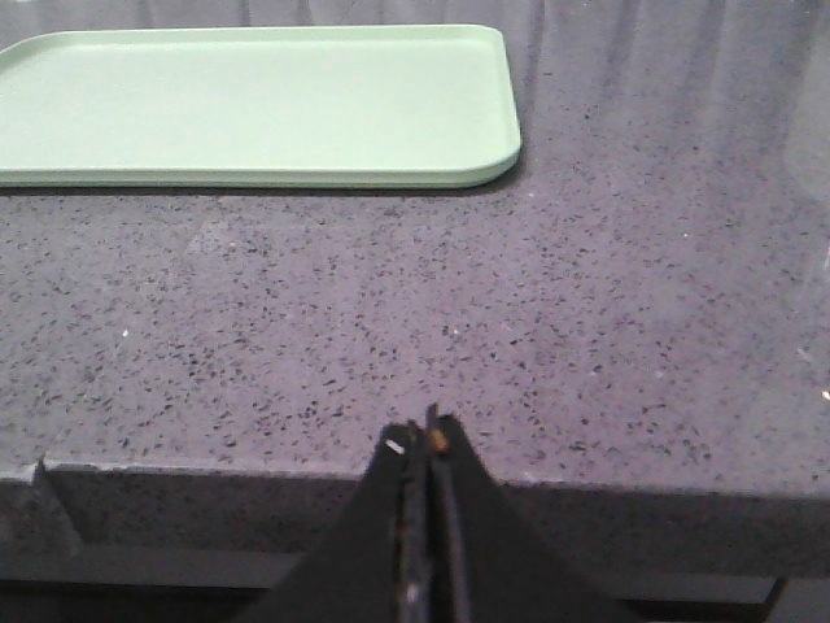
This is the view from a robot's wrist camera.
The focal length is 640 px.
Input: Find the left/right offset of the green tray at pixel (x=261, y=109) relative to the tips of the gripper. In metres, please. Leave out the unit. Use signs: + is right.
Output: -0.097
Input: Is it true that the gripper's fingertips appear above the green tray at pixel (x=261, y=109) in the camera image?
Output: no
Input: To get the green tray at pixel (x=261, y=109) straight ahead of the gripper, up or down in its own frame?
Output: up
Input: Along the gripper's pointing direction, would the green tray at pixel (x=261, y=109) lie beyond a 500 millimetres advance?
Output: no
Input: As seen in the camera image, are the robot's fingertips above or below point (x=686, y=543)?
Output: above
